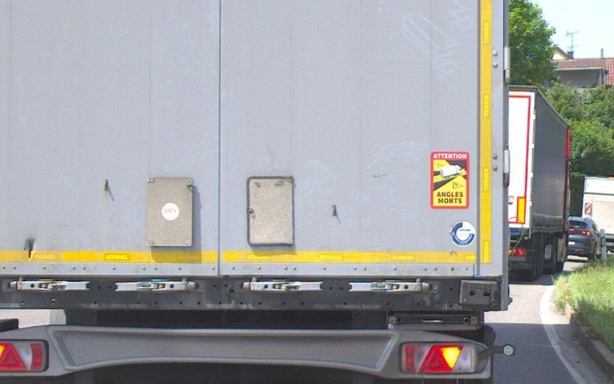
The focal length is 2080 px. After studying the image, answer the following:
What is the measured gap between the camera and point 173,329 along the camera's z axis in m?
11.5

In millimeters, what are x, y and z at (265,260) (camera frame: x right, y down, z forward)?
(-182, 297, 9124)

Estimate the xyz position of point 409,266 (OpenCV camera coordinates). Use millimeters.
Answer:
(451, 325, 9128)

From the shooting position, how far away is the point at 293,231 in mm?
9421

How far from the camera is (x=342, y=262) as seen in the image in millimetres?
9114

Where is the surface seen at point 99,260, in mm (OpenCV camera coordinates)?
(-912, 301, 9198)

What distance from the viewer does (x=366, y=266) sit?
9.12 metres

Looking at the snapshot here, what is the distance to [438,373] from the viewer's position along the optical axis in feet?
30.3

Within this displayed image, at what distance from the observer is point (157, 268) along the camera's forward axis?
919 centimetres

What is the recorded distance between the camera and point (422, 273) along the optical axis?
9149mm

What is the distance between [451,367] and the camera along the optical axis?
363 inches

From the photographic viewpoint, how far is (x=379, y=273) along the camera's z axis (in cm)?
919
